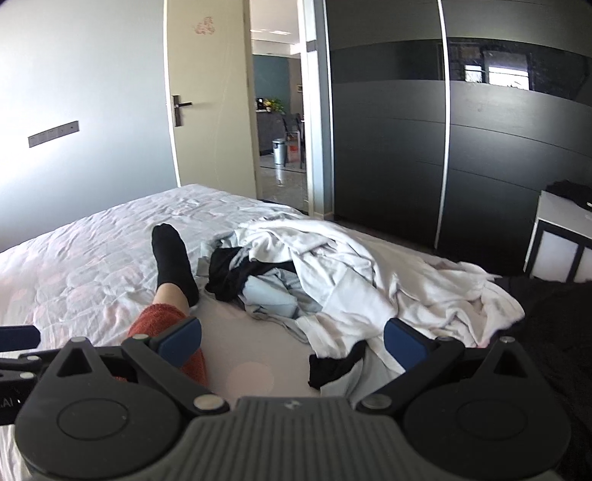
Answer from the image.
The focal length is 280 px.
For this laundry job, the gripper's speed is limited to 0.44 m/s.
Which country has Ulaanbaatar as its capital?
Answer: Mongolia
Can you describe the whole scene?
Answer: A black gripper with blue pads faces a bed with a pale sheet, where a person's leg in a dark sock is stretched out next to a pile of white, grey and black clothes. Behind the bed, an open door leads to another room, and a large dark wardrobe stands on the right.
how far behind the dark wardrobe at 489,148, depth-wise, is the point at 149,100 (m)?
Answer: 0.69 m
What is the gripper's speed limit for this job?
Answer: 0.44 m/s
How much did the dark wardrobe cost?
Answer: Can't tell from the photo.
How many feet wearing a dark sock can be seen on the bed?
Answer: One foot in a dark sock can be seen.
